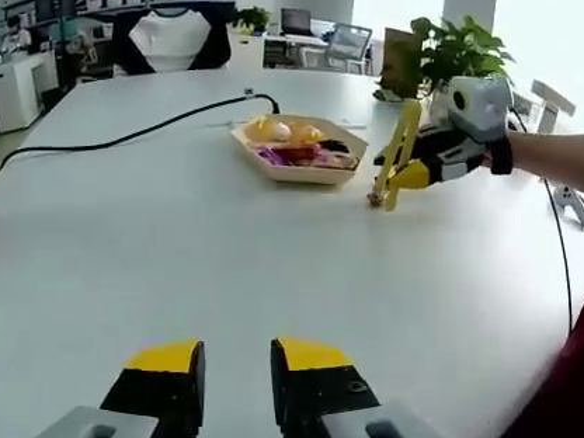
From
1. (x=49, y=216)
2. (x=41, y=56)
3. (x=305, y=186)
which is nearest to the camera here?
(x=49, y=216)

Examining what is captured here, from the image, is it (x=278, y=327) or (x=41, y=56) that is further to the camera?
(x=41, y=56)

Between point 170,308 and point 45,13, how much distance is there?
152.97 inches

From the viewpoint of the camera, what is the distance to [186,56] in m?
0.95

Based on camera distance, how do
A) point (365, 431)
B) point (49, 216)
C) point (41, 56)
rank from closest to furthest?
point (365, 431), point (49, 216), point (41, 56)

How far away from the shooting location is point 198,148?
0.45 m

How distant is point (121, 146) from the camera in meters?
0.42

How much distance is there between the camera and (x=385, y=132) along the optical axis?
62.9 centimetres

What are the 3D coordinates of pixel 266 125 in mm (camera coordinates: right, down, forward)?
(-40, -155, 474)

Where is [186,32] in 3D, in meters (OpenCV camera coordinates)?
(-0.380, -0.722, 0.922)

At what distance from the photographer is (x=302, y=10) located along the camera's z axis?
2730mm

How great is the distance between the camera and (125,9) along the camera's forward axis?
3149 millimetres

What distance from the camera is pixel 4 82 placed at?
1592mm

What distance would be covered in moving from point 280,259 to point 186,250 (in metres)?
0.09

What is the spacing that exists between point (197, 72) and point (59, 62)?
3.33 m

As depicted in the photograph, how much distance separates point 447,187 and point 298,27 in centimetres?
311.6

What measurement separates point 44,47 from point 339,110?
486.7cm

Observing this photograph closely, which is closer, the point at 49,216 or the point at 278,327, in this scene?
the point at 278,327

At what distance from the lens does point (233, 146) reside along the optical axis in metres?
0.47

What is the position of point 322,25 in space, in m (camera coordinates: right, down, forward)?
(0.449, -2.242, 2.937)

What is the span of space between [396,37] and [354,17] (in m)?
3.28

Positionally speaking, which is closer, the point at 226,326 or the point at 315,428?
the point at 315,428

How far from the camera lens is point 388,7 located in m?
2.77
